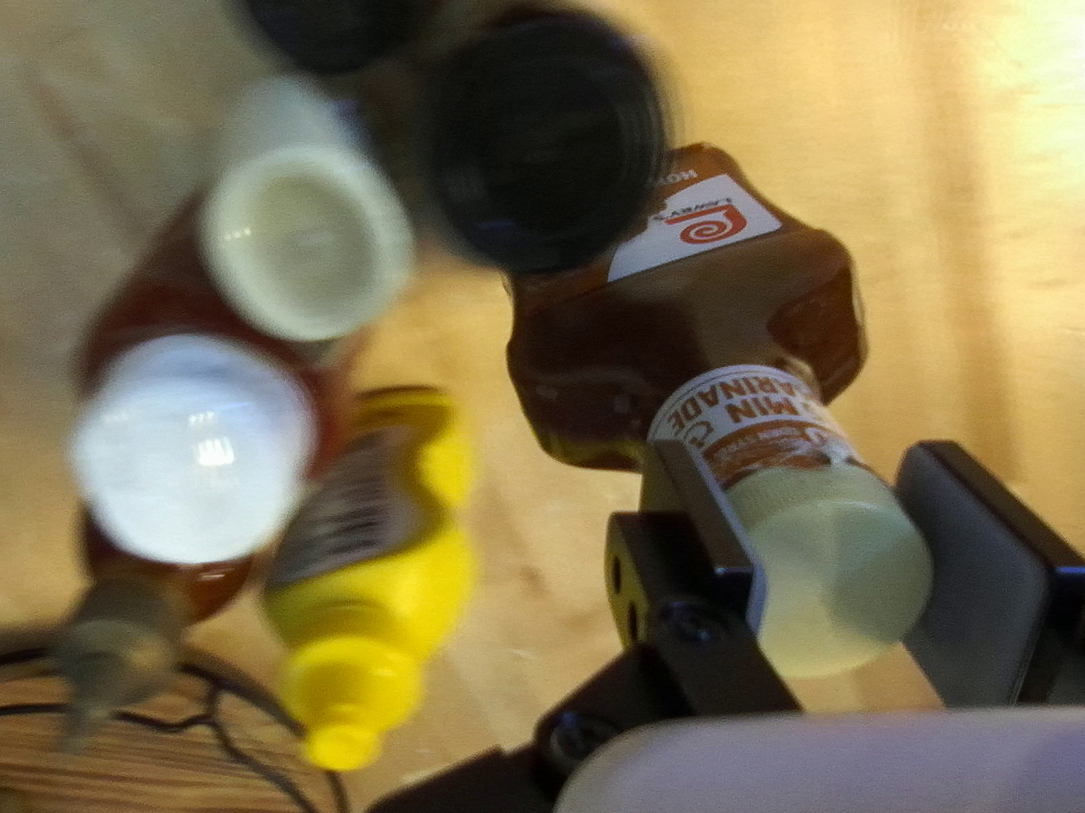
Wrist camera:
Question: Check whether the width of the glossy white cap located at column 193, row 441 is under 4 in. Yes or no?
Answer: yes

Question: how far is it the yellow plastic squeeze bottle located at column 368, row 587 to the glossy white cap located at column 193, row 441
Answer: About 8.6 cm apart.

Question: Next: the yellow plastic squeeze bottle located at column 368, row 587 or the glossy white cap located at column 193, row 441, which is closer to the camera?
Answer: The glossy white cap sits closer.

